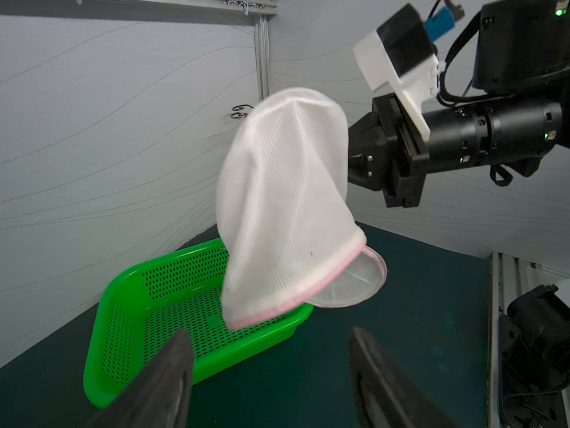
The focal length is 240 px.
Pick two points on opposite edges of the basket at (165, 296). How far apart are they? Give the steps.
Actual span ≈ 24.3 cm
Edge pixels: (167, 254), (207, 377)
Span in the image = √((207 − 167)² + (377 − 254)²) = 129 px
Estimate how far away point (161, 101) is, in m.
0.581
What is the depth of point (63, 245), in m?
0.493
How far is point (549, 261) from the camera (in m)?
0.563
